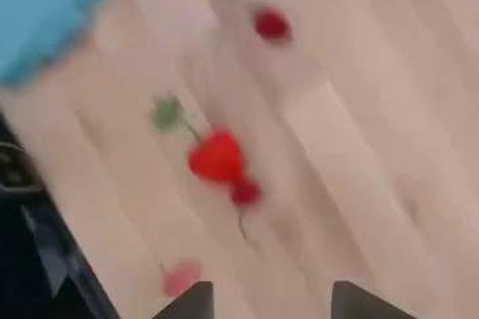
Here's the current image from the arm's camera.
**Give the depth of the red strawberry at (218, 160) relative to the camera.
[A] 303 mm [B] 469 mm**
[A] 303 mm

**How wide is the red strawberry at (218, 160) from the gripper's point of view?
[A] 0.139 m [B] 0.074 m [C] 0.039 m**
[C] 0.039 m

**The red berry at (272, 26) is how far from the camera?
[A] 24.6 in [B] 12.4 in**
[B] 12.4 in

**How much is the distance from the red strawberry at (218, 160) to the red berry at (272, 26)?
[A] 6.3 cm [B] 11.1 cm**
[B] 11.1 cm

